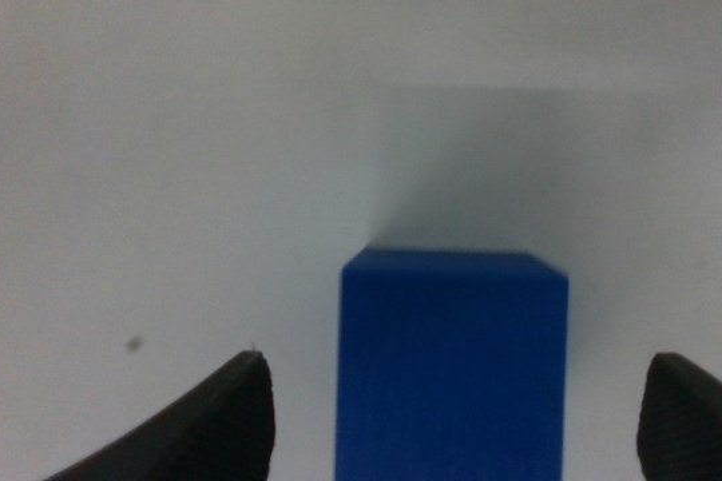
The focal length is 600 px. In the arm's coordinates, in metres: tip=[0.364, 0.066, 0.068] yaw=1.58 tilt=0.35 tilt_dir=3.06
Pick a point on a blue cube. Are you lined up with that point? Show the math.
Blue cube: pixel (453, 361)
Spot straight below the gripper: (448, 398)
Offset right in the picture ≈ 0.001 m
Offset up in the picture ≈ 0.007 m
Picture right, in the arm's axes = (cos(yaw), sin(yaw)) = (cos(1.58), sin(1.58)) = (-0.009, 1.000)
Picture up, in the arm's axes = (-sin(yaw), cos(yaw)) = (-1.000, -0.009)
Move = offset right × picture right + offset up × picture up = 0.001 × (-0.009, 1.000) + 0.007 × (-1.000, -0.009) = (-0.007, 0.001) m
Goal = tip + move = (0.364, 0.066) + (-0.007, 0.001) = (0.357, 0.067) m
Distance to move = √((-0.007)² + 0.001²) = 0.007 m
Lined up (within 0.02 m)? 0.007 < 0.02, so yes
